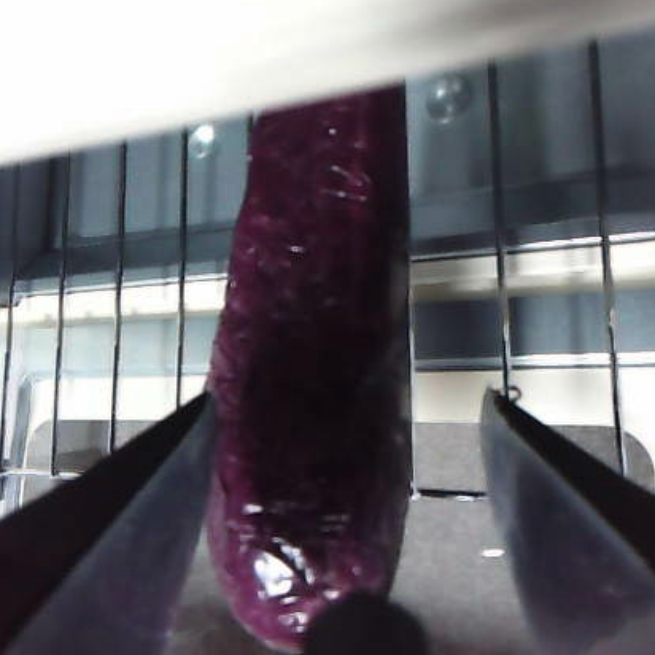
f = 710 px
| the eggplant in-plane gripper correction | 8 millimeters to the left; 8 millimeters up. |
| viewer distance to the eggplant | 129 millimeters. |
